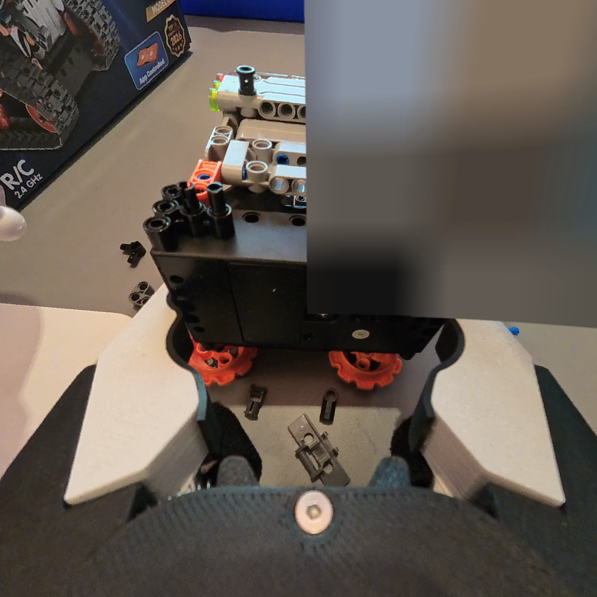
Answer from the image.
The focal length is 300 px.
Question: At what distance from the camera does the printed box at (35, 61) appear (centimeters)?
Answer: I'd say 21.4 centimeters.

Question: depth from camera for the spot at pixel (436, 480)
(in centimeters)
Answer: Close to 7.0 centimeters.

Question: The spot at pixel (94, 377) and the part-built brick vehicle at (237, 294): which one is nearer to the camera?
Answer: Closer: the spot at pixel (94, 377)

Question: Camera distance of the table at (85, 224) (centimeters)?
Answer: Estimated at 22.6 centimeters.

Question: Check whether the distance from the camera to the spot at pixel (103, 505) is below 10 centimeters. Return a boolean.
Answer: true

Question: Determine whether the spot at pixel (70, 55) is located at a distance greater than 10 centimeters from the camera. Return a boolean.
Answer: true

